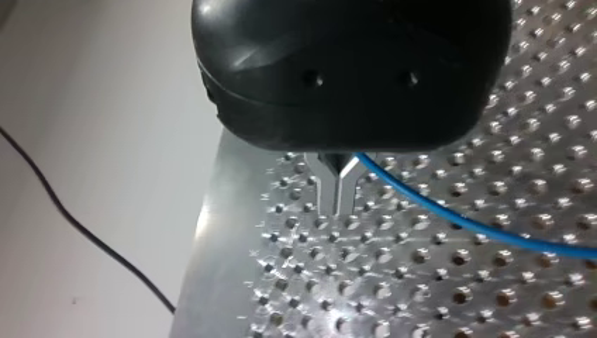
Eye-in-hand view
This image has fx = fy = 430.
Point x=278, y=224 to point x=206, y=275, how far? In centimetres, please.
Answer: 5.8 cm
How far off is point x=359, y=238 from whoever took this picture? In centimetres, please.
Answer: 25.5 cm
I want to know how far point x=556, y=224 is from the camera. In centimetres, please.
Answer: 21.8 cm
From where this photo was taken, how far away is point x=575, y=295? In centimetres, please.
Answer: 20.1 cm
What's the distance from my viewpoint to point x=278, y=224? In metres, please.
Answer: 0.280 m
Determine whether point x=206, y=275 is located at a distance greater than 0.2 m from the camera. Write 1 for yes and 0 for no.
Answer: 1
